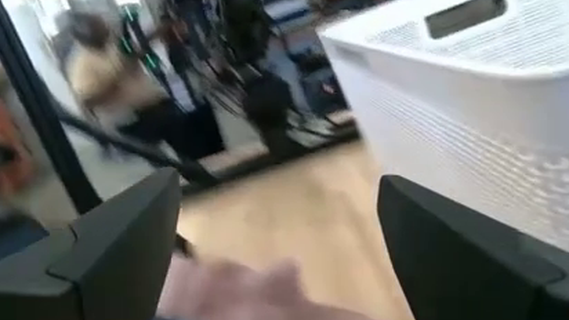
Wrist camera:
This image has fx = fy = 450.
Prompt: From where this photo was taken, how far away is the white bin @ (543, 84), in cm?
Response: The camera is 11.9 cm from the white bin @ (543, 84).

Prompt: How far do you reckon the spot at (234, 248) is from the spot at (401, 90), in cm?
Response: They're about 38.2 cm apart.

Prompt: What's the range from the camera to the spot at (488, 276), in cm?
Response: 7.3 cm from the camera.

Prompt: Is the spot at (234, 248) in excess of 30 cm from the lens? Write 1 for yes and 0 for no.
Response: 1

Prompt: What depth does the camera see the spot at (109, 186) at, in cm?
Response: 83.2 cm from the camera.

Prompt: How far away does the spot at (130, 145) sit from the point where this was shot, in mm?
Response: Somewhere near 763 mm.

